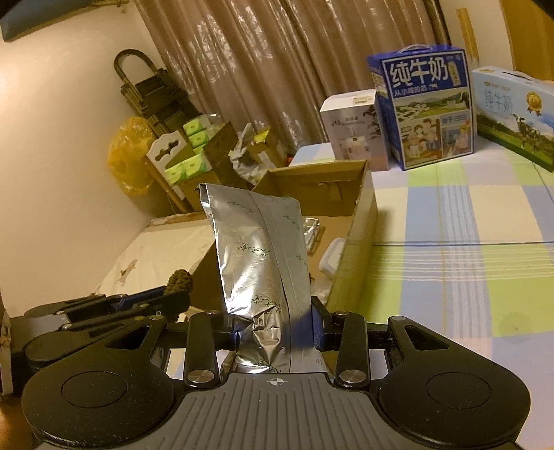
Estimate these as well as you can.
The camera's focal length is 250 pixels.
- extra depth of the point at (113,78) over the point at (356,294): 92 centimetres
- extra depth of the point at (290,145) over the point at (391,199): 131 centimetres
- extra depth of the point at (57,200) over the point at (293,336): 98 centimetres
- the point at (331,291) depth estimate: 26 centimetres
